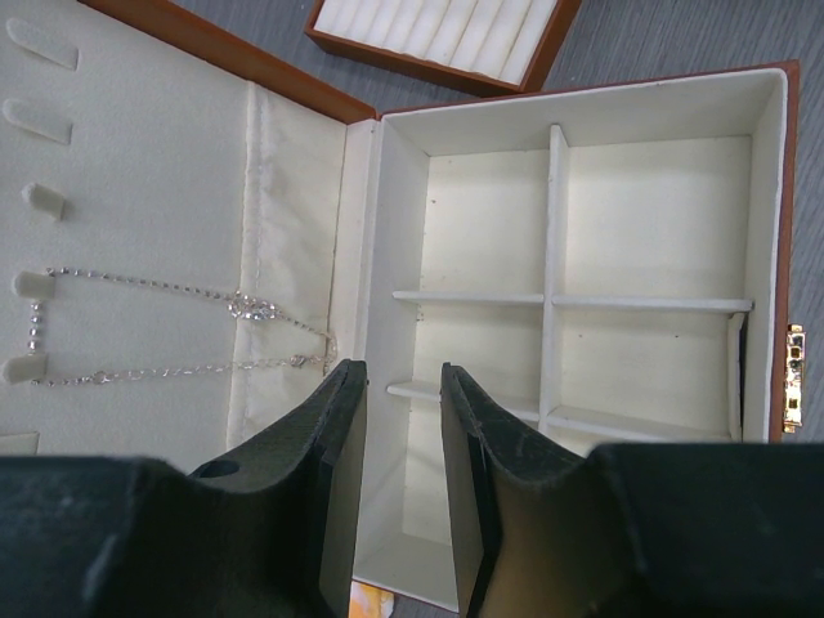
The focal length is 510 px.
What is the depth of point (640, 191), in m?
0.25
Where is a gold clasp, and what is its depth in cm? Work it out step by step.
Position in the image: (796, 337)
Endpoints: (791, 432), (797, 325)
Size in pixels = sqrt((797 - 791)^2 + (432 - 325)^2) = 107 px
Real size: about 3.8 cm
Distance from the camera = focal length * real size / size in pixels = 510 * 3.8 / 107 = 18.1 cm
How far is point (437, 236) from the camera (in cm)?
29.2
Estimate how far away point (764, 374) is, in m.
0.18
